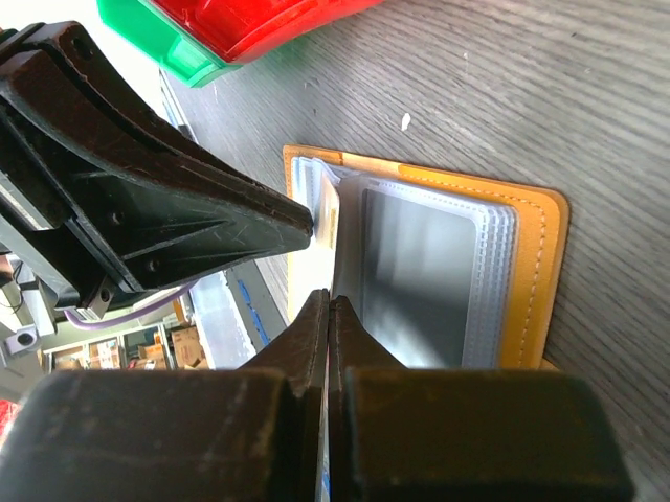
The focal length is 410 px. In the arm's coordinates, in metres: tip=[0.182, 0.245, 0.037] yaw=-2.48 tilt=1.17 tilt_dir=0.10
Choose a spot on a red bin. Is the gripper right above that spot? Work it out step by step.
Red bin: pixel (241, 30)
Spot straight below the gripper: (370, 290)
Error right in the image ≈ -0.046 m
Error up in the image ≈ 0.092 m
Image right, in the arm's axes = (cos(yaw), sin(yaw)) = (cos(-2.48), sin(-2.48)) = (-0.789, -0.614)
Image up, in the arm's axes = (-sin(yaw), cos(yaw)) = (0.614, -0.789)
Move = error right * image right + error up * image up = -0.046 * (-0.789, -0.614) + 0.092 * (0.614, -0.789) = (0.093, -0.044) m
Target = tip + move = (0.182, 0.245) + (0.093, -0.044) = (0.275, 0.201) m
Length of the move = sqrt(0.093^2 + (-0.044)^2) = 0.103 m
Lined up (within 0.02 m)? 0.103 >= 0.02, so no
